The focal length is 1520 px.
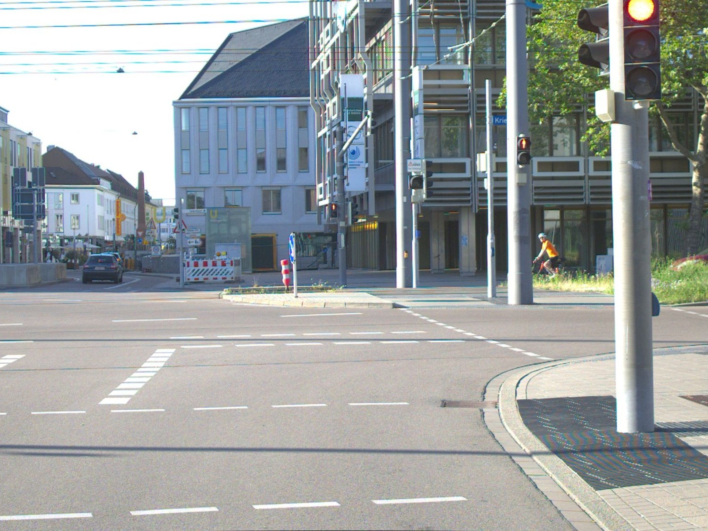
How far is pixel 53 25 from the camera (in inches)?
1437

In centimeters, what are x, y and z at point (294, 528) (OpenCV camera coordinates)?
(-31, 137, 799)

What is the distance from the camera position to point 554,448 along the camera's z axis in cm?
1085

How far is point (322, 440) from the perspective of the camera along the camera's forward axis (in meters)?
11.3

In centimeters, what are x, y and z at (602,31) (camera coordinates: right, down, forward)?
(988, -925, 6036)

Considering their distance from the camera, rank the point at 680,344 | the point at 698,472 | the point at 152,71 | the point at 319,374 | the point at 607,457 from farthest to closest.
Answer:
the point at 152,71, the point at 680,344, the point at 319,374, the point at 607,457, the point at 698,472

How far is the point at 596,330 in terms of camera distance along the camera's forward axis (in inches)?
933

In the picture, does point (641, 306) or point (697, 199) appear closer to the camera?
point (641, 306)

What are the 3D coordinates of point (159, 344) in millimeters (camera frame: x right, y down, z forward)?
(-2713, 1089, 21134)

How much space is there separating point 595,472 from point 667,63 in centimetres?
5945

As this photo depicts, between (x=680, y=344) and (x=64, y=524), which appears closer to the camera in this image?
(x=64, y=524)

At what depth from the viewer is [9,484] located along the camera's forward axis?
30.4ft

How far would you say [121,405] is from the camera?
533 inches

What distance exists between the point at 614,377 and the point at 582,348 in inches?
178

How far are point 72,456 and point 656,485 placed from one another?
3.95 meters

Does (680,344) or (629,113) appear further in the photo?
(629,113)

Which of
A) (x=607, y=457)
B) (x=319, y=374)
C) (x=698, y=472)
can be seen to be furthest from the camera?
(x=319, y=374)

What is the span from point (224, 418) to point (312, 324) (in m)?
12.4

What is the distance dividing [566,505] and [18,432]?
480cm

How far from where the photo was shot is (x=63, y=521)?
26.5 ft

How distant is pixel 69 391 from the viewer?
48.3 feet

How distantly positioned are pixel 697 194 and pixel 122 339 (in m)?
49.5

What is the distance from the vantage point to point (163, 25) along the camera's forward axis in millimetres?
36828
